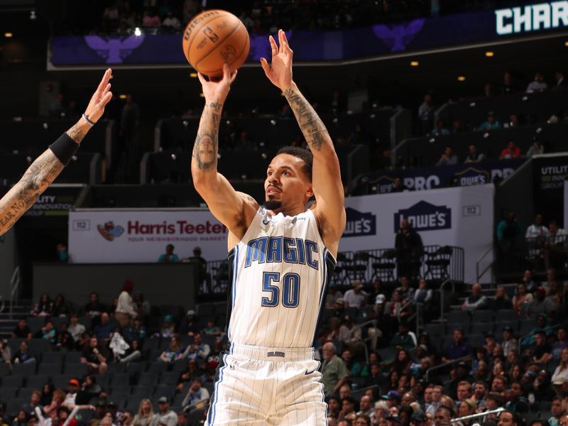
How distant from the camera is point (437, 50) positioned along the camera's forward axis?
3509cm

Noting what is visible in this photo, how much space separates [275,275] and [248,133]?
29.0m

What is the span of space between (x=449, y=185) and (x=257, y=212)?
22533mm

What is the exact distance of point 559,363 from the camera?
17156mm

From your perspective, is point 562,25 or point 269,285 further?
point 562,25

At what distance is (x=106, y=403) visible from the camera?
67.9 ft

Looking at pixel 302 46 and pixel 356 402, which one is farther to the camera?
pixel 302 46

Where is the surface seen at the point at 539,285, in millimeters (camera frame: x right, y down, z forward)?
(5479, 1543, 22531)

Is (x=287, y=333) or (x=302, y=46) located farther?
(x=302, y=46)

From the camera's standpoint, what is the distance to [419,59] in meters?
36.3

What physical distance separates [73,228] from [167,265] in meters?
3.69

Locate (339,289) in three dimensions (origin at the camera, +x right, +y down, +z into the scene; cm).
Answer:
(147, 202, 2781)

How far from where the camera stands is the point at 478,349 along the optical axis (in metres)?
18.3

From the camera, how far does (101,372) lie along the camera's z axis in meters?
23.4

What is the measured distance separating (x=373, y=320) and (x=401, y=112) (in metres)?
12.9

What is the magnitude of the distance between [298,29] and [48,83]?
10.2 meters

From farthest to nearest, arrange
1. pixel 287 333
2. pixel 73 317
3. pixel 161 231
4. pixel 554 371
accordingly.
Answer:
pixel 161 231
pixel 73 317
pixel 554 371
pixel 287 333

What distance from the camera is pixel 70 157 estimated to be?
653 centimetres

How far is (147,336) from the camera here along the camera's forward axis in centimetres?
2584

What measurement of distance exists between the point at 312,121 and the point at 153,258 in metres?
24.6

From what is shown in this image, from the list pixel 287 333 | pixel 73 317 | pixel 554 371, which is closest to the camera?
pixel 287 333

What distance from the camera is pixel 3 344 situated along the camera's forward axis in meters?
25.1

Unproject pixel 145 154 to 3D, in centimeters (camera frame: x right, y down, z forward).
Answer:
(-453, -192, 3450)
